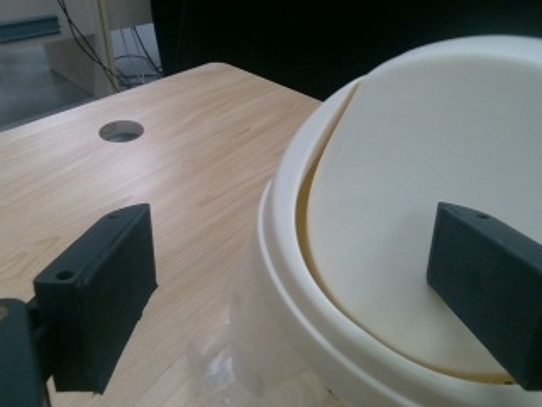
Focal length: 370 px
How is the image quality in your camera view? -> The image is somewhat soft and grainy, but the main shapes are easy to make out.
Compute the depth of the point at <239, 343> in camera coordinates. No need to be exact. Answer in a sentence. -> The camera is 147 mm from the point at <239, 343>.
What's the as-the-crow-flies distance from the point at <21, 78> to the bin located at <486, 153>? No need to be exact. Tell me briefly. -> Estimated: 2245 mm.
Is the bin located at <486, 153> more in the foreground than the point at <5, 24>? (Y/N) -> Y
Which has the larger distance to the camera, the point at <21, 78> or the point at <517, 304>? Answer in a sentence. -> The point at <21, 78> is further away.
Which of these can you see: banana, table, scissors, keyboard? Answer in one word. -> Table
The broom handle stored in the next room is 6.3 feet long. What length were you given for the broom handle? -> The broom handle is 6.3 feet long.
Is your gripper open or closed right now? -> Your gripper is open, with its two dark fingers spread wide apart.
